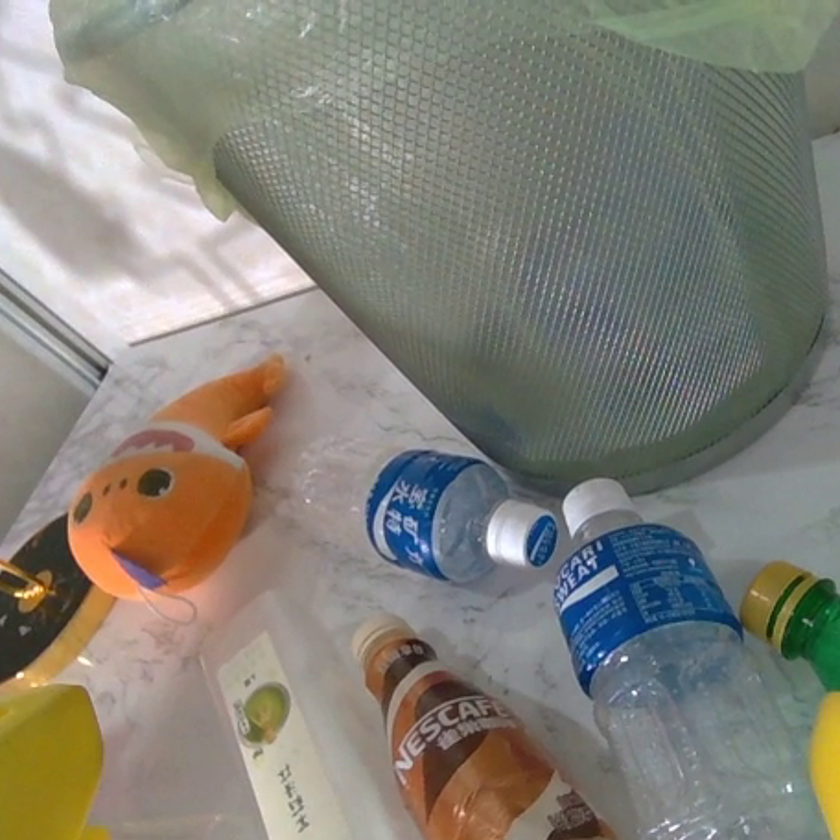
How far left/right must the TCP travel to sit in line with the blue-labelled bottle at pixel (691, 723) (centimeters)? Looks like 7.5cm right.
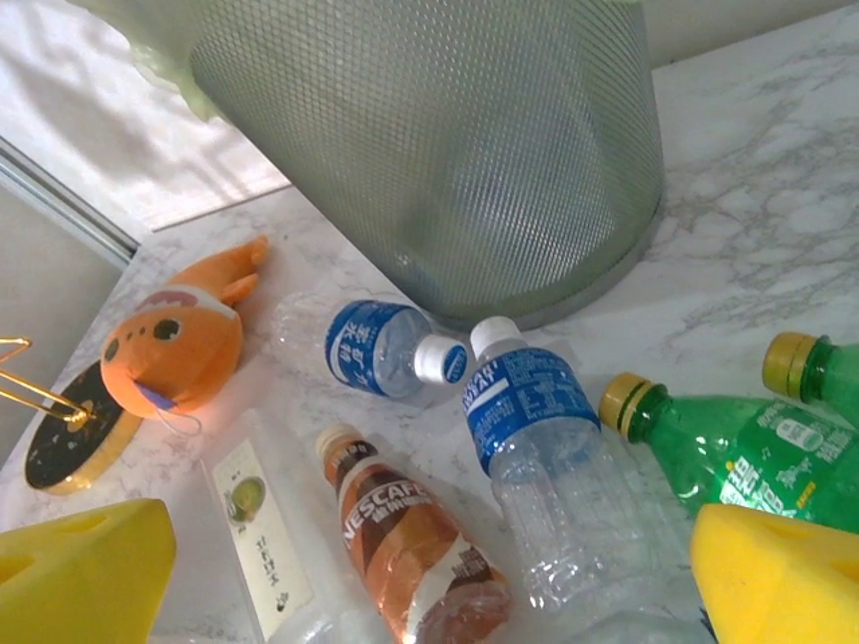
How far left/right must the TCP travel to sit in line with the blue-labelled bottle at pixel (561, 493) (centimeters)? Looks like 5.5cm right.
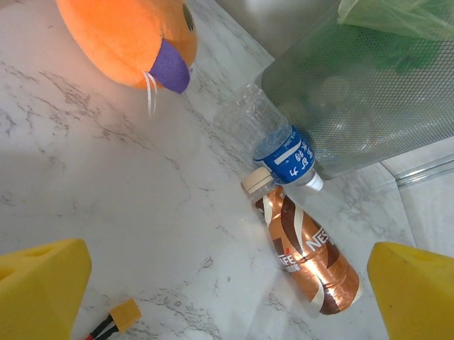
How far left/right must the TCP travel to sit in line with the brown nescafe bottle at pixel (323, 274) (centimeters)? Looks like 9.3cm right.
